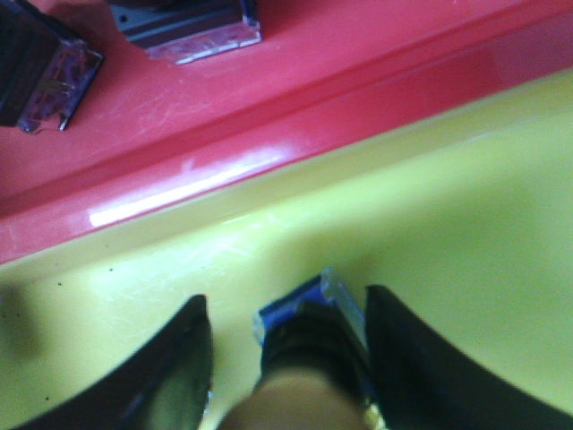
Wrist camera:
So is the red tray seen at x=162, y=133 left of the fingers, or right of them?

left

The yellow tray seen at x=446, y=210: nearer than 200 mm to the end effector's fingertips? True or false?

true

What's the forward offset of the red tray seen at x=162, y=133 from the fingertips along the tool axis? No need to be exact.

6 cm

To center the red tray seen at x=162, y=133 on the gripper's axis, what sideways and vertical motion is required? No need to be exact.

5 cm to the left, 4 cm up

